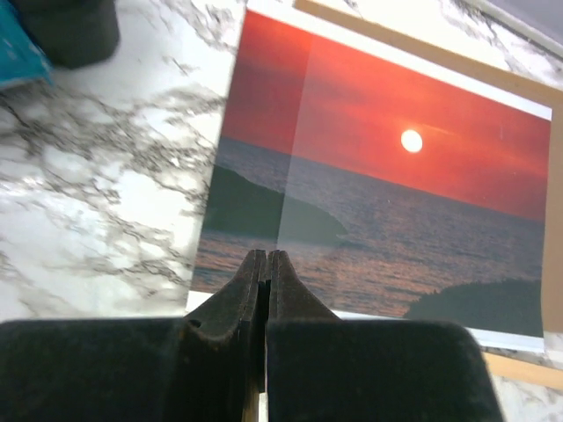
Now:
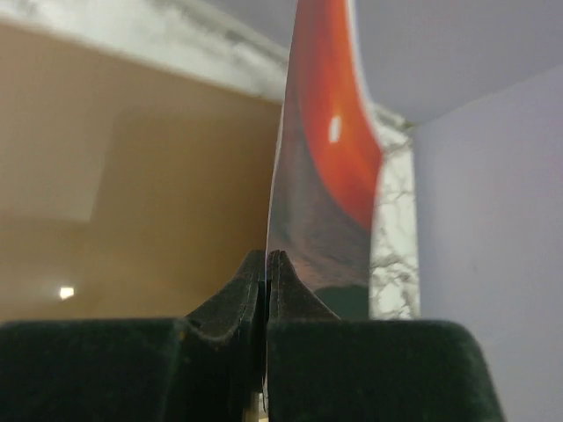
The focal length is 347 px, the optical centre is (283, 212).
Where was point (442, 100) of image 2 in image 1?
out of view
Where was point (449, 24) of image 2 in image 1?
out of view
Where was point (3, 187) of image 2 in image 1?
[332, 132]
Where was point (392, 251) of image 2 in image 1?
out of view
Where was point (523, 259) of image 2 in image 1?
out of view
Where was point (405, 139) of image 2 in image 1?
out of view
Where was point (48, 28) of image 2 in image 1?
[362, 19]
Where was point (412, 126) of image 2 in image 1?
out of view
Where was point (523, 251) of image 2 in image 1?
out of view
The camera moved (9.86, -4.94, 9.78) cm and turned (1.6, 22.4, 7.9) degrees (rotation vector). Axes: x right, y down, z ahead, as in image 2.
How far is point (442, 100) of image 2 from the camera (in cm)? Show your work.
In image 1: out of view, so can't triangulate
Estimated depth ~ 54.5 cm
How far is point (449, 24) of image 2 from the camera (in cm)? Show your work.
In image 1: out of view, so can't triangulate
Estimated depth ~ 39.9 cm
